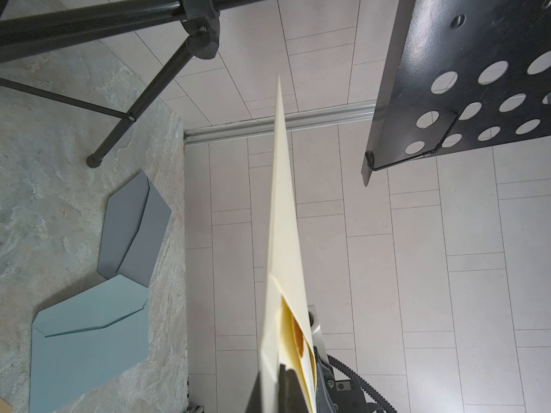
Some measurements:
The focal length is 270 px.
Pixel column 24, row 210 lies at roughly 0.34 m from the camera.
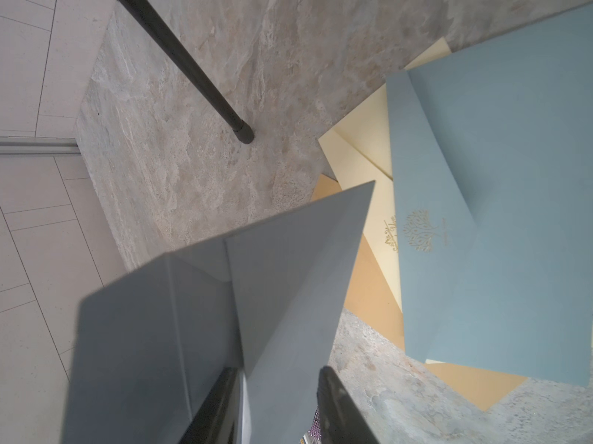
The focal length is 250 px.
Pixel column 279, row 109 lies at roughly 0.27 m from the camera.
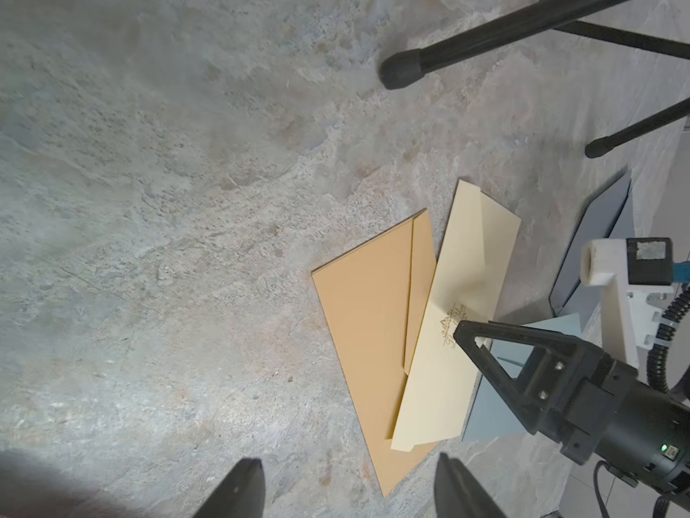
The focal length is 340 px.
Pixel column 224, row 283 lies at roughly 0.19 m from the camera.
